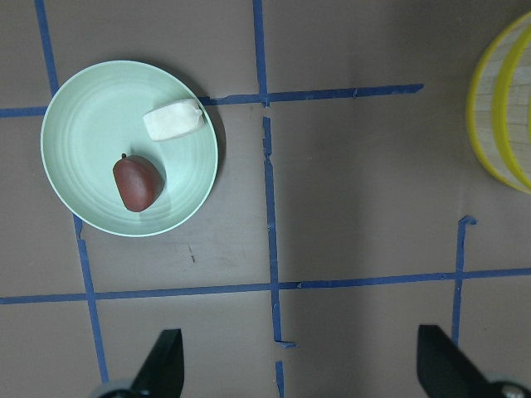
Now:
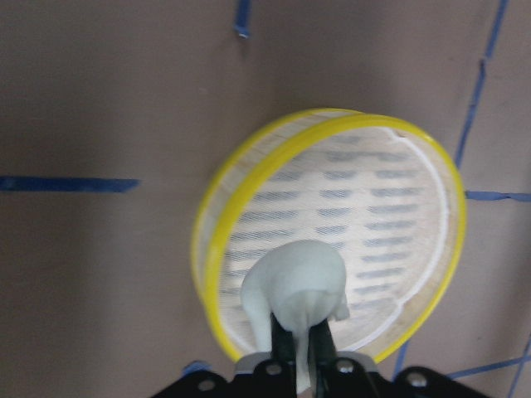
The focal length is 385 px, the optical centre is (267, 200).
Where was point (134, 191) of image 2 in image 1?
[423, 92]
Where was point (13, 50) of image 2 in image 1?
[361, 16]
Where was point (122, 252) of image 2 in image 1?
[415, 133]
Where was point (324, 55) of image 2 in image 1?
out of view
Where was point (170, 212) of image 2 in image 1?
[444, 104]
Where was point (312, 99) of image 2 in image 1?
out of view
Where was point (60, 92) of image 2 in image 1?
[383, 35]
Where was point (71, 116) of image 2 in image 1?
[389, 48]
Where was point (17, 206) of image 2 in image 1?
[361, 105]
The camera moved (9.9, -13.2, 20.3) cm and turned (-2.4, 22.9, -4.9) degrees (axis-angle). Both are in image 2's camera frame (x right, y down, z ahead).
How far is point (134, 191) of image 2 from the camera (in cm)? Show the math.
In image 1: (423, 92)
Lens distortion: small
With the camera's turn undone = (423, 92) rotated by (2.4, -22.9, 4.9) degrees = (271, 90)
Disparity in x = 271 - 134 = 137 px
Pixels from centre = 271 - 267 = 4 px
Depth = (focal length * move right - pixels from centre * move ahead) / disparity = (385 * 9.9 - 4 * 20.3) / 137 = (3811.5 - 81.2) / 137 = 3730.3 / 137 = 27.2 cm
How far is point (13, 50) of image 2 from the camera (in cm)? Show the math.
In image 1: (361, 16)
Lens distortion: small
With the camera's turn undone = (361, 16) rotated by (2.4, -22.9, 4.9) degrees = (221, 3)
Disparity in x = 221 - 13 = 208 px
Pixels from centre = 221 - 267 = -46 px
Depth = (focal length * move right - pixels from centre * move ahead) / disparity = (385 * 9.9 - (-46) * 20.3) / 208 = (3811.5 - (-933.8)) / 208 = 4745.3 / 208 = 22.8 cm
